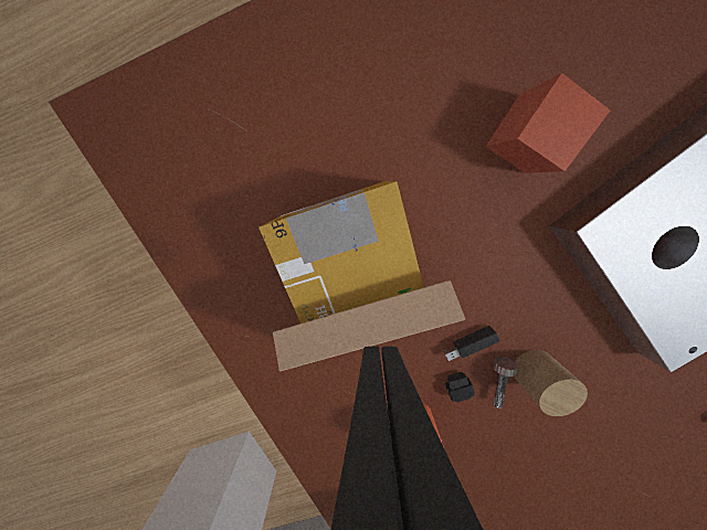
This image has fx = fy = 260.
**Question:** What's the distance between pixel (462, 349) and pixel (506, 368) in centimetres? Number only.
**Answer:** 4.6

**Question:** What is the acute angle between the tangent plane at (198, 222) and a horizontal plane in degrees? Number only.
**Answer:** 0

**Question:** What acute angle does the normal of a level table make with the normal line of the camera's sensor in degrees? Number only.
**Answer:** 18

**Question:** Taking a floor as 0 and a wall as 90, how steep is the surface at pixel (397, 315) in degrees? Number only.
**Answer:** 34

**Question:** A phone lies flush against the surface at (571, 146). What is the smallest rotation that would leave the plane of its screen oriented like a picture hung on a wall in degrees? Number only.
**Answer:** 90

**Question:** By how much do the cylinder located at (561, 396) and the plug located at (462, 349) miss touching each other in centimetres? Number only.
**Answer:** 4.0

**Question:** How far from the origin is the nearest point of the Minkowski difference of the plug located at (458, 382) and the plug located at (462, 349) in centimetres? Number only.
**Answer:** 2.4

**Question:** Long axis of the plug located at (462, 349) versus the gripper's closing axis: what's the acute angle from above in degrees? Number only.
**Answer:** 29

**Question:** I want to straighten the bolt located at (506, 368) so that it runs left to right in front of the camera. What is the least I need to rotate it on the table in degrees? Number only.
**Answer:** 89

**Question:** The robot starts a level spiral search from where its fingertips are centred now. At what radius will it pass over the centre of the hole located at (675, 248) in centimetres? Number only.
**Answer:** 22.9

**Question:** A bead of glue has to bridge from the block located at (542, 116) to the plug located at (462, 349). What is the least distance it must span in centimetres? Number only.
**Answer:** 13.3

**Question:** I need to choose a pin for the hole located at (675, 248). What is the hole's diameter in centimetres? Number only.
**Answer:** 3.4

